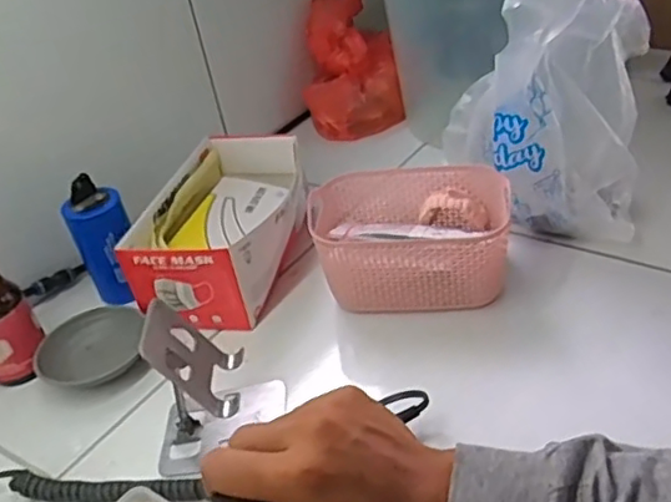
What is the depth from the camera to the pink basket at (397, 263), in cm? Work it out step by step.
Opposite edges: (308, 230), (510, 230)
Actual size parallel to the image plane ≈ 18.1 cm
Size in the image = 510 - 308 = 202 px
Focal length ≈ 700 px
Depth = focal length × actual size / size in the image = 700 × 18.1 / 202 = 62.7 cm
